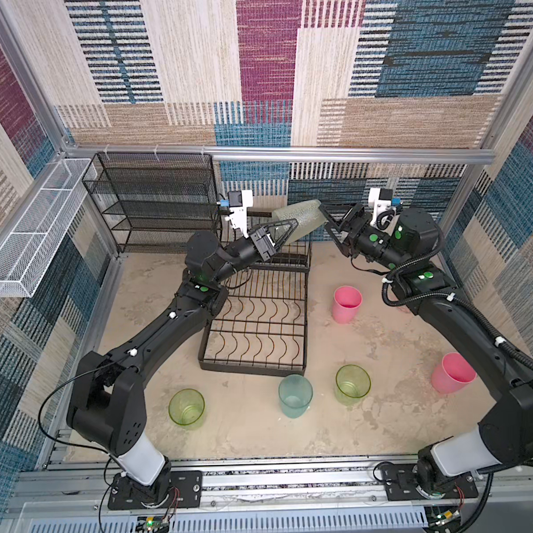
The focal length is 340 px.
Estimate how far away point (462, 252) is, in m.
1.13
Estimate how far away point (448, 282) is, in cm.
57.5
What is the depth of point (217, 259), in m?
0.58
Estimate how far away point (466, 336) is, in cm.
50.7
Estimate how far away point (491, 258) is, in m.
0.99
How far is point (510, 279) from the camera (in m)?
0.91
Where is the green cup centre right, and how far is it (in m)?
(353, 382), 0.897 m
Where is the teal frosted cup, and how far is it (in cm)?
(296, 394), 86.2 cm
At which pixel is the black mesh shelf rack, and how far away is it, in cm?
(153, 202), 112.8 cm
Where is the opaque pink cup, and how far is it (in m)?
(345, 305), 0.943 m
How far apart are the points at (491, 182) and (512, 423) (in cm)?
79.3
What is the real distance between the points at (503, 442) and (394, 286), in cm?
27.1
